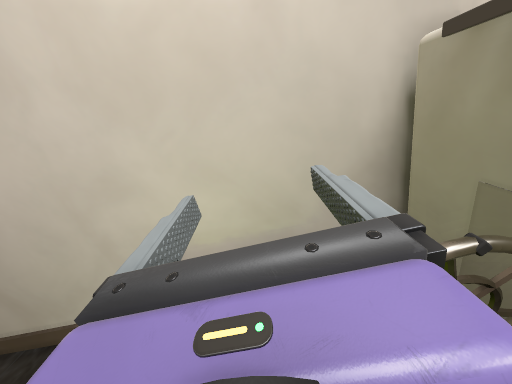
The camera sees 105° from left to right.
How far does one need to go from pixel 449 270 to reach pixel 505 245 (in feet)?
0.211

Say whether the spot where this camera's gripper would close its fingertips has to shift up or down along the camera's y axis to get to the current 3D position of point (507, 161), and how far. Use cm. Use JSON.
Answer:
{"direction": "up", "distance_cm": 5.4}

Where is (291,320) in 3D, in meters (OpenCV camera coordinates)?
(0.008, 0.030, 0.045)

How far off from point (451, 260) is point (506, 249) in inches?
2.28

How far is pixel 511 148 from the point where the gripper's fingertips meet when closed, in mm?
469

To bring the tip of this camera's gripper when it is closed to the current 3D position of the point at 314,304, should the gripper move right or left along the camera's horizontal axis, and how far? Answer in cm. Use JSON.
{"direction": "right", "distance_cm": 1.6}

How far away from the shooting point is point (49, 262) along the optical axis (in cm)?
77.5

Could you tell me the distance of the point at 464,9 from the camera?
48.9 centimetres

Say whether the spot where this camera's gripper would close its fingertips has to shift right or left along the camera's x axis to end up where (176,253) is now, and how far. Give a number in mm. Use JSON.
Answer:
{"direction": "left", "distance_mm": 52}

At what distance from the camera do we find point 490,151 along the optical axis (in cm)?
36.7

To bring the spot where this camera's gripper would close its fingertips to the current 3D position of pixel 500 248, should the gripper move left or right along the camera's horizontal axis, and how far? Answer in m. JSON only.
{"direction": "right", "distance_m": 0.298}

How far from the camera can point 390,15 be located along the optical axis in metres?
0.492

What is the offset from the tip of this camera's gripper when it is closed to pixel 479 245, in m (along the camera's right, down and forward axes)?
(0.272, 0.064, 0.051)

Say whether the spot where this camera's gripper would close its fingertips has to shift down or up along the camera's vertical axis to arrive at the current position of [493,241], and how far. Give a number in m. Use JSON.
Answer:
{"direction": "down", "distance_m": 0.060}

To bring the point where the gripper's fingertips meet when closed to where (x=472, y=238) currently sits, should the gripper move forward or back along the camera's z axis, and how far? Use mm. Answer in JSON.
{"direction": "forward", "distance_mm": 58}

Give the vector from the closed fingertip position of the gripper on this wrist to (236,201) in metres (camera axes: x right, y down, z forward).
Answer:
(-0.066, 0.033, 0.498)

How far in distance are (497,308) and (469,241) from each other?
148mm

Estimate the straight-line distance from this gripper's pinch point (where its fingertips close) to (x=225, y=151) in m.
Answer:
0.459

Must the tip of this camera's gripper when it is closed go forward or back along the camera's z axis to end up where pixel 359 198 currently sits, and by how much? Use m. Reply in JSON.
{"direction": "back", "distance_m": 0.079}

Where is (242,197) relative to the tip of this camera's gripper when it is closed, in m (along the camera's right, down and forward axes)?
(-0.044, 0.019, 0.493)
